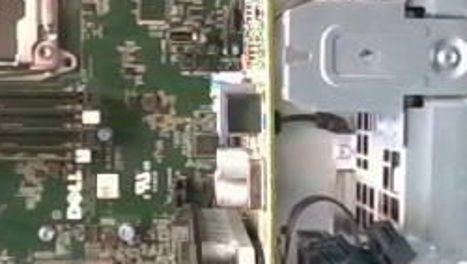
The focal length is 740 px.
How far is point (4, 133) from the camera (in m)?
0.39
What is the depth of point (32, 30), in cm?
39.1
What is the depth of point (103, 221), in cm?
40.1
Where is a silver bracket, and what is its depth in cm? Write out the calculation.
Position in the image: (357, 57)
Opposite edges: (379, 0), (379, 113)
Size in the image = 113 - 0 = 113 px
True size: about 4.9 cm
Distance from the camera = focal length * true size / size in the image = 740 * 4.9 / 113 = 32.1 cm
